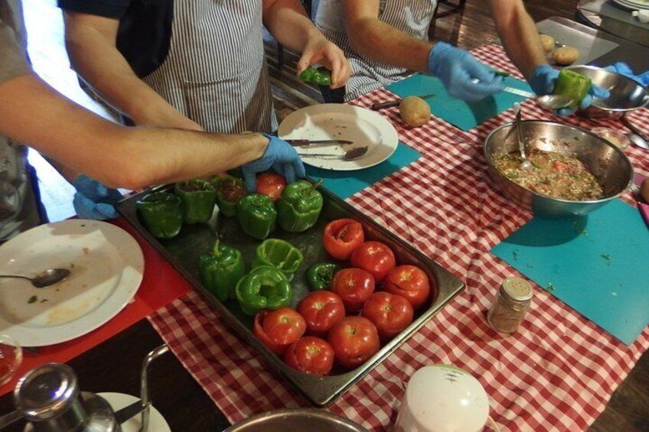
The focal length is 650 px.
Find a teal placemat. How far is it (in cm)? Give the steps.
Pixel: (458, 105)
Endpoints: (386, 87), (523, 99)
Span in pixels = √((523 - 386)² + (99 - 87)²) = 138 px
True span ≈ 33.8 cm
Distance from the camera = focal length × true span / span in pixels = 650 × 33.8 / 138 = 159.2 cm
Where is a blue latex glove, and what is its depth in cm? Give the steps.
Pixel: (462, 73)
Endpoints: (428, 52), (497, 92)
Span in pixels = √((497 - 428)² + (92 - 52)²) = 80 px
True span ≈ 17.0 cm
Distance from the camera = focal length × true span / span in pixels = 650 × 17.0 / 80 = 138.1 cm
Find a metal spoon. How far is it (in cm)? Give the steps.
Pixel: (344, 156)
Endpoints: (301, 156), (366, 152)
Span in pixels = √((366 - 301)² + (156 - 152)²) = 65 px
True span ≈ 14.0 cm
Distance from the camera = focal length × true span / span in pixels = 650 × 14.0 / 65 = 140.0 cm
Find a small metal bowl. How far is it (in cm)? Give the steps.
Pixel: (565, 144)
Endpoints: (484, 149), (632, 177)
Span in pixels = √((632 - 484)² + (177 - 149)²) = 151 px
True span ≈ 31.3 cm
Distance from the camera = focal length × true span / span in pixels = 650 × 31.3 / 151 = 134.7 cm
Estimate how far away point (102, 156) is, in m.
0.976
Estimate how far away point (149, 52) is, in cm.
134.6
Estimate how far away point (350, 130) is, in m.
1.444
